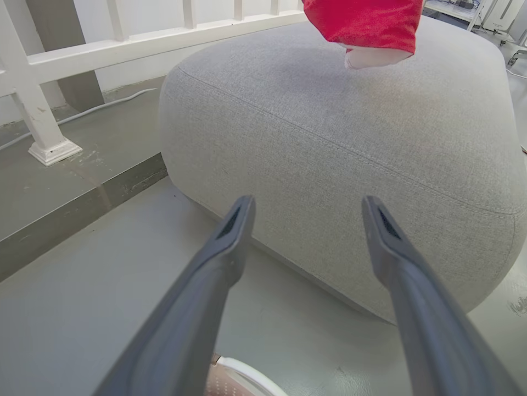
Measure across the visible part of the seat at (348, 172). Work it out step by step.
Real span ~ 52.7 cm
Endpoints: (176, 187), (522, 157)
Span in pixels = sqrt((522 - 176)**2 + (187 - 157)**2) = 347 px
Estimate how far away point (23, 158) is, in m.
0.510
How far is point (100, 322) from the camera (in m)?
0.401
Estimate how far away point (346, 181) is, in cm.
30.8
